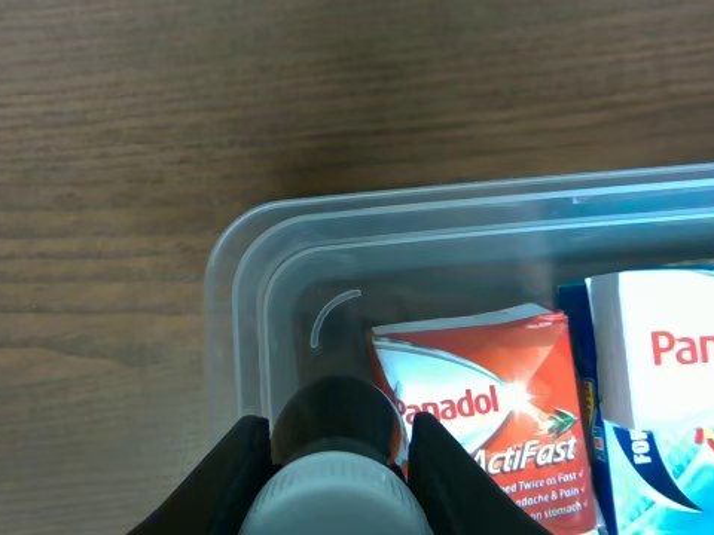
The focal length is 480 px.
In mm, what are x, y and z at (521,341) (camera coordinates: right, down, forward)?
(57, 26, 171)

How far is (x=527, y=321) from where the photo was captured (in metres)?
0.175

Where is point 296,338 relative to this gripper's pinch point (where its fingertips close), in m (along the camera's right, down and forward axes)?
(-0.019, -0.004, 0.111)

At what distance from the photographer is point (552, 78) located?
0.228m

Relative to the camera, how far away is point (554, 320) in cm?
17.4

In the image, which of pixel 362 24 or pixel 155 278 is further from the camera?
pixel 362 24

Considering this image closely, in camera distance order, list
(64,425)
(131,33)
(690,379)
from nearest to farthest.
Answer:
(690,379)
(64,425)
(131,33)

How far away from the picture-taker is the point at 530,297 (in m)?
0.214

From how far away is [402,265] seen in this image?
0.698 ft

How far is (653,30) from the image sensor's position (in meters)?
0.234

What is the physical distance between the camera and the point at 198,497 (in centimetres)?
6.1

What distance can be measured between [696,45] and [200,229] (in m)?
0.246

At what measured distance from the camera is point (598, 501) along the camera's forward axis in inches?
7.19

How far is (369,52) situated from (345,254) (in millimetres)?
96

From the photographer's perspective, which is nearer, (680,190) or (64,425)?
(64,425)

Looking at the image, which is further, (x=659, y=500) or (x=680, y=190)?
(x=680, y=190)

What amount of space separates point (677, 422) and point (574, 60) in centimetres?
16.3

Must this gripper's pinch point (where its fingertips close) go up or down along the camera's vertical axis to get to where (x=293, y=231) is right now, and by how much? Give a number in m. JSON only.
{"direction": "up", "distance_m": 0.050}

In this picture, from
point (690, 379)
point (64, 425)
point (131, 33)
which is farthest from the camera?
point (131, 33)

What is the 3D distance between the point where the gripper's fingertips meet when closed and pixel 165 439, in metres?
0.133

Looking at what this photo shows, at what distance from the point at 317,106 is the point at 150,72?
0.080m

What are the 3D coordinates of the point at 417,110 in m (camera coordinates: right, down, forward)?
(0.027, -0.072, 0.223)

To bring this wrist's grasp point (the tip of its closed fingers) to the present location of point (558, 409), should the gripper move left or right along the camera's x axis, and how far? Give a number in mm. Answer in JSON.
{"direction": "right", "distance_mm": 75}

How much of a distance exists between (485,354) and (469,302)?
0.045 metres

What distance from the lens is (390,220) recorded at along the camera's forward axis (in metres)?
0.214

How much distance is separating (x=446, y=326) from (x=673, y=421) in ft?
0.247

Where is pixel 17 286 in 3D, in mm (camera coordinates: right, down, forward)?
(-150, 8, 203)
